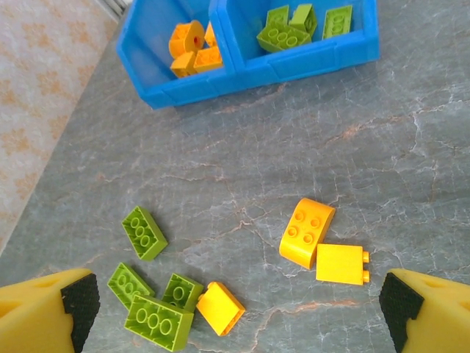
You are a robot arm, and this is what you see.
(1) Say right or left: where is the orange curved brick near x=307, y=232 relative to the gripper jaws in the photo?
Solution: Right.
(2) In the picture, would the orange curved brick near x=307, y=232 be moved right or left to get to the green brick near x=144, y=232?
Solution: Left.
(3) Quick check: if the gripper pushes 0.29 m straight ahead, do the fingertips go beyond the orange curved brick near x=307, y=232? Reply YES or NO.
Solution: YES.
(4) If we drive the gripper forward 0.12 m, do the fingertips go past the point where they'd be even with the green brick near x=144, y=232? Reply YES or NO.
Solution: NO.
